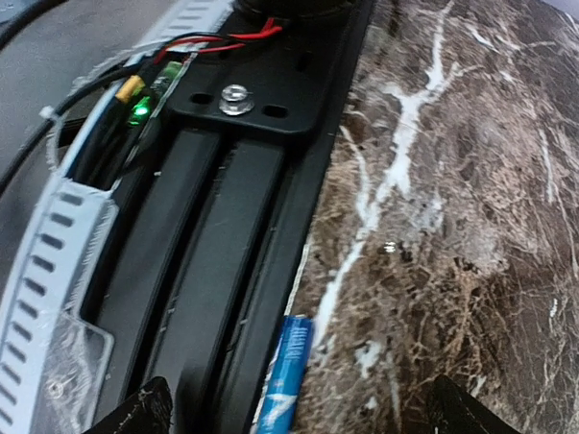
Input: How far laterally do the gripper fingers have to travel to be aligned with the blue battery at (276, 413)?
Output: left: 0.8 centimeters
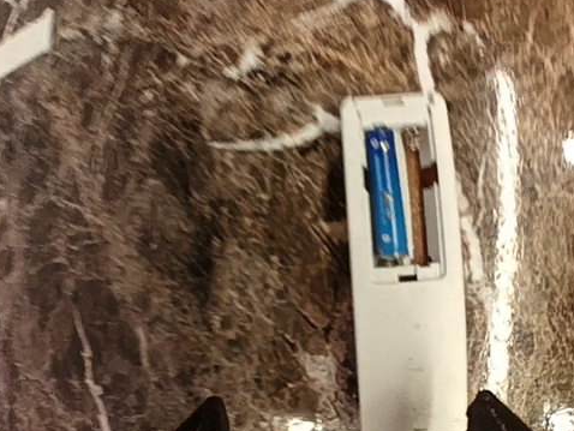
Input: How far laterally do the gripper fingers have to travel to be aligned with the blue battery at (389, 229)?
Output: right: 1.2 centimeters
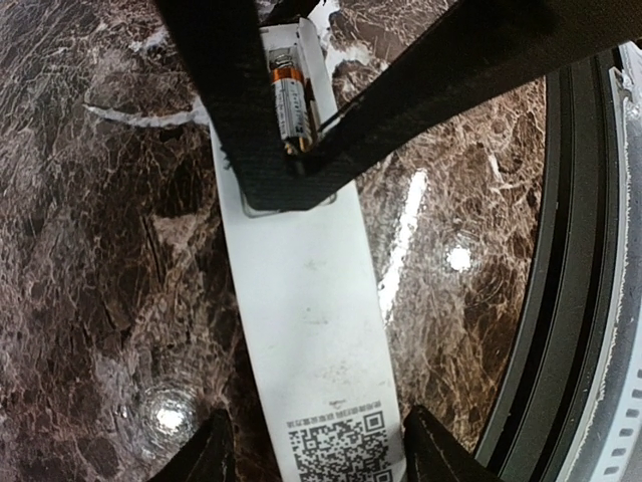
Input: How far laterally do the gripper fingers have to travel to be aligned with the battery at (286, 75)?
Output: left: 1.0 centimeters
